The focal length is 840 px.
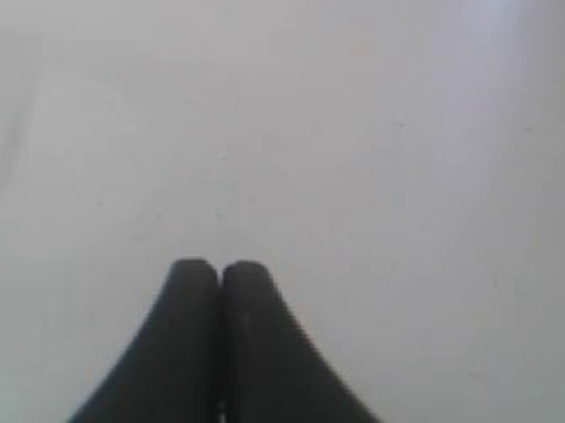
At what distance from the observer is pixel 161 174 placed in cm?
39.6

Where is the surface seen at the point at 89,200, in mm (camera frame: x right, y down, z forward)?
(-87, -5, 378)

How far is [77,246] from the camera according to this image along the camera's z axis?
1.169 ft

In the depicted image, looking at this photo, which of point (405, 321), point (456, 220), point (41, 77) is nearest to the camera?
point (405, 321)

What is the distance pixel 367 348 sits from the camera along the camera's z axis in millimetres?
329

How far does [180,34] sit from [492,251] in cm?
22.9

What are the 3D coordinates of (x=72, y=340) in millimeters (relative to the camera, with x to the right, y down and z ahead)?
(-78, 48, 319)

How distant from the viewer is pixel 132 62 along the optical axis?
47.0 centimetres

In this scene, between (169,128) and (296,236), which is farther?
(169,128)

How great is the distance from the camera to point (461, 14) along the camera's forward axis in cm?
53.9

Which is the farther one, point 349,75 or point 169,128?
point 349,75

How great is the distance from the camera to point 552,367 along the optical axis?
330 mm

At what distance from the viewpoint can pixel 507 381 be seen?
32.3 centimetres

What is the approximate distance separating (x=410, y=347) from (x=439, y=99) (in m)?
0.174

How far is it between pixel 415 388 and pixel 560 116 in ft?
0.675

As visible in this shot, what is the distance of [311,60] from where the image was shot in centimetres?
48.4

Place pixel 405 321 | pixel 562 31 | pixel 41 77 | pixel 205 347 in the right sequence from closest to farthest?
pixel 205 347 < pixel 405 321 < pixel 41 77 < pixel 562 31

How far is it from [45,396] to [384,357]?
124 mm

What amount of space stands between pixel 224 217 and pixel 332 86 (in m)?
0.125

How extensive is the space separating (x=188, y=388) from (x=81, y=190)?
0.311 metres

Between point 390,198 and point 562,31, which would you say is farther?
point 562,31

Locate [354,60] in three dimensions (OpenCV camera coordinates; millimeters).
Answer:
(42, -88, 488)

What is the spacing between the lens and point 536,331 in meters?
0.342
